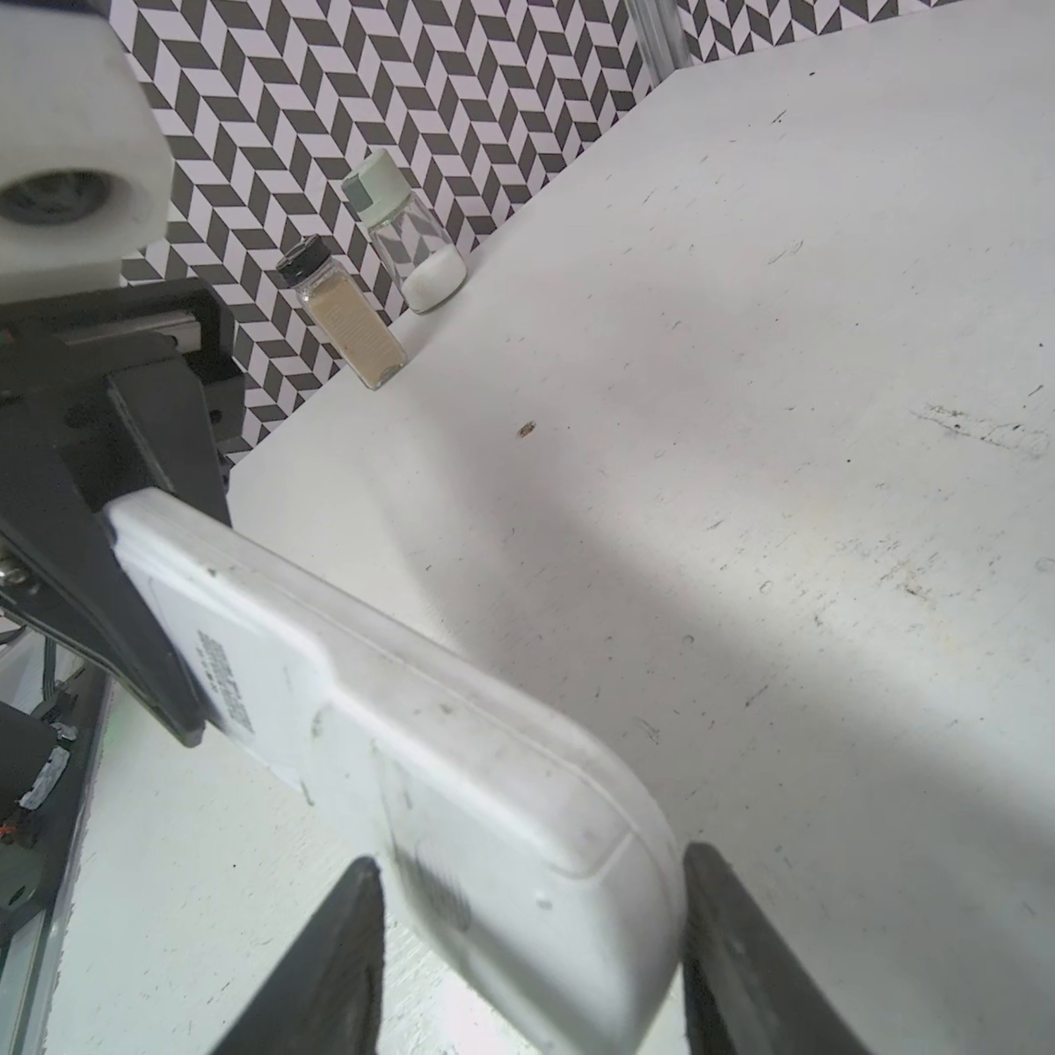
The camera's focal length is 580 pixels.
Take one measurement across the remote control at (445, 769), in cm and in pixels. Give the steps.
Physical span: about 11.6 cm
Opposite edges: (192, 510), (664, 994)
Apparent span = sqrt((664 - 192)^2 + (994 - 510)^2) = 676 px
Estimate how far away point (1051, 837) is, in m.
0.12
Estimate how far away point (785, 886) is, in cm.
14.2
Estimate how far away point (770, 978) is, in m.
0.06
